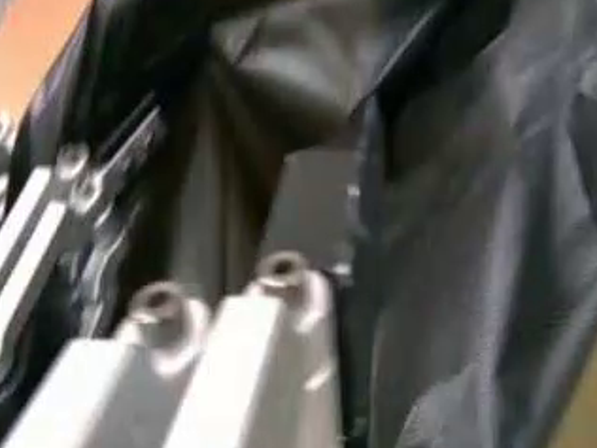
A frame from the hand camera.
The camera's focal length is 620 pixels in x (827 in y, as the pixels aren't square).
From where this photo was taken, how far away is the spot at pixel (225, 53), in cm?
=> Looks like 22.6 cm.
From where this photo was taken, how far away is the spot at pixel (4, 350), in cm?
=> Looks like 17.4 cm.
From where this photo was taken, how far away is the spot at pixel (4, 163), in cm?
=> Looks like 22.8 cm.
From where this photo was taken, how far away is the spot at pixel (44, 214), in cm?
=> Looks like 19.4 cm.
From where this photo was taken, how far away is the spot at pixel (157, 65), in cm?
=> Looks like 22.5 cm.
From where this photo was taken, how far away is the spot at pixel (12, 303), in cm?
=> Looks like 17.8 cm.
